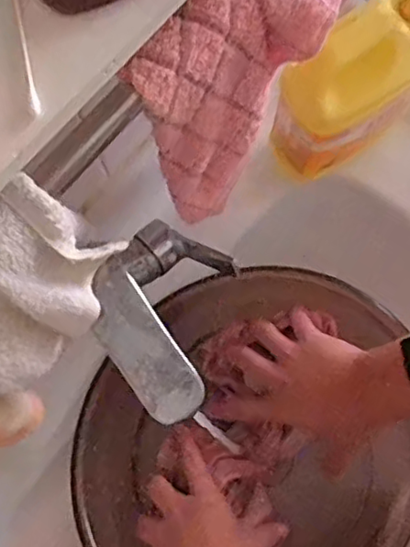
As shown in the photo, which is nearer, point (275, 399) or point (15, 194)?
point (15, 194)

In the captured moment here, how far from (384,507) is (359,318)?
0.188 m

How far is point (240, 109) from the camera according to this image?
0.406 metres

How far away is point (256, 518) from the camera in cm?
56.6

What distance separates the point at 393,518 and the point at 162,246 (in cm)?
33.9

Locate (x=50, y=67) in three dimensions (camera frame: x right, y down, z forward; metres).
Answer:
(-0.064, -0.086, 0.265)

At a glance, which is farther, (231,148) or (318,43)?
(231,148)

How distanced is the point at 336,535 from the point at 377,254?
0.300 meters

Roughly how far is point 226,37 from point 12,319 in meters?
0.197

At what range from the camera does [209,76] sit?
36.0 centimetres

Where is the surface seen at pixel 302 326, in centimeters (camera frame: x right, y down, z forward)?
(9.0, 4.9, 57.2)

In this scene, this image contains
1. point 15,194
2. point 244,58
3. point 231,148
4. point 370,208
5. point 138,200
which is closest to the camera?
point 15,194

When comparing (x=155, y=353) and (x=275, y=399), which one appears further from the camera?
(x=275, y=399)

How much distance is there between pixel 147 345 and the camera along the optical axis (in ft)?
1.312

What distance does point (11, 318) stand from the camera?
349mm

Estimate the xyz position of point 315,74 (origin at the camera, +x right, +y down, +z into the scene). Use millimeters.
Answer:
(83, -148, 463)

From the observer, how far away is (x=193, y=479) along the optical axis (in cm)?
56.2

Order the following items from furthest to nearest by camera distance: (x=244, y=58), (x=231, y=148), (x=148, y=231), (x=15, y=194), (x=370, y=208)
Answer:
1. (x=370, y=208)
2. (x=148, y=231)
3. (x=231, y=148)
4. (x=244, y=58)
5. (x=15, y=194)

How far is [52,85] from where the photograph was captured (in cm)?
26.3

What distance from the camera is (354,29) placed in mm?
443

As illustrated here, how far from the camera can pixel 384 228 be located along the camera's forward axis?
678 mm

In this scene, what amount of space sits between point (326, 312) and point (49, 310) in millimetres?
310

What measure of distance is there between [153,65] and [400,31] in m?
0.220
